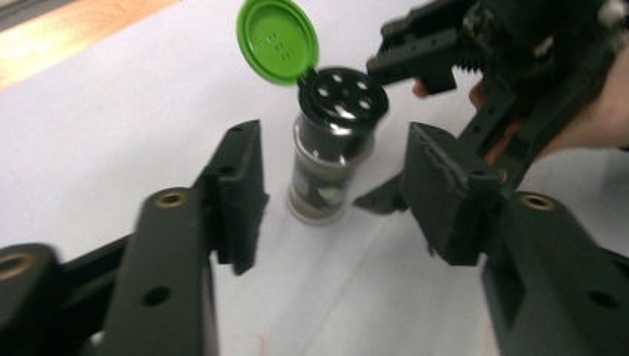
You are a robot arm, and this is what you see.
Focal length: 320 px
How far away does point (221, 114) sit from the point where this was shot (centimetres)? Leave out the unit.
26.0
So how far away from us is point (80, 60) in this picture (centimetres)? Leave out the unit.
27.0
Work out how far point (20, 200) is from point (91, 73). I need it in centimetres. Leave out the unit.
11.8
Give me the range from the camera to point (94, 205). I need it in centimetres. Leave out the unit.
20.9
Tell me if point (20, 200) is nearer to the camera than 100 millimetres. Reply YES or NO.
NO
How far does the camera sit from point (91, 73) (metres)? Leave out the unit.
0.264
